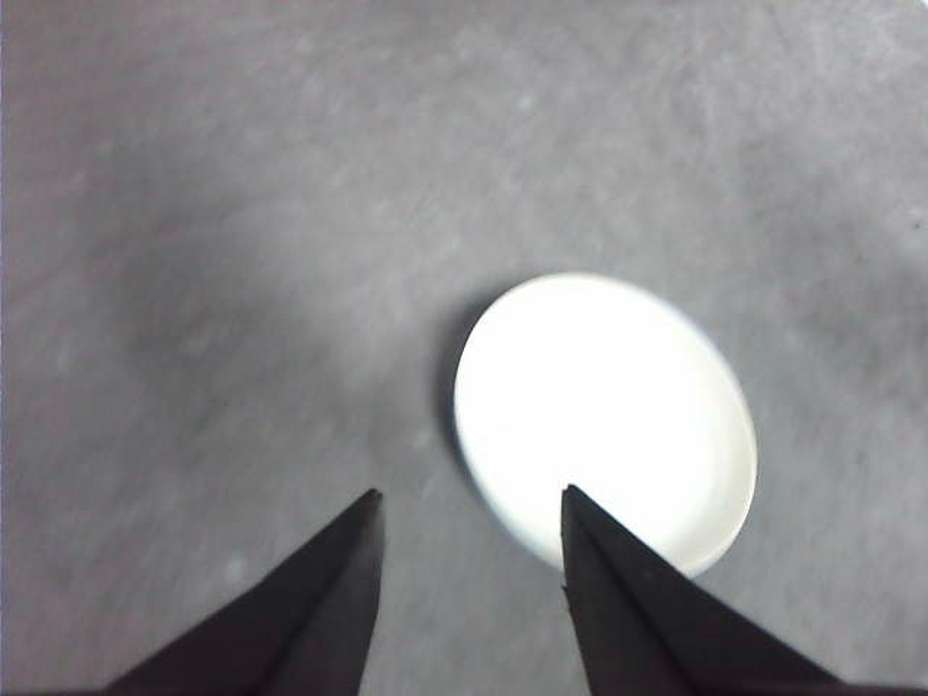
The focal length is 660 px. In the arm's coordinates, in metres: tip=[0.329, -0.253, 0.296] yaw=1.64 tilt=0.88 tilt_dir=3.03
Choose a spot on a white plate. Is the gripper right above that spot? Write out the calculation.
White plate: at (590, 387)
Going straight down, the gripper lands at: (374, 640)
Error right in the image ≈ 0.134 m
Error up in the image ≈ 0.156 m
Image right, in the arm's axes = (cos(yaw), sin(yaw)) = (cos(1.64), sin(1.64)) = (-0.069, 0.998)
Image up, in the arm's axes = (-sin(yaw), cos(yaw)) = (-0.998, -0.069)
Move = error right × image right + error up × image up = 0.134 × (-0.069, 0.998) + 0.156 × (-0.998, -0.069) = (-0.165, 0.123) m
New position = tip + move = (0.329, -0.253) + (-0.165, 0.123) = (0.164, -0.130) m
Length of the move = √((-0.165)² + 0.123²) = 0.206 m
Lined up (within 0.02 m)? 0.206 ≥ 0.02, so no
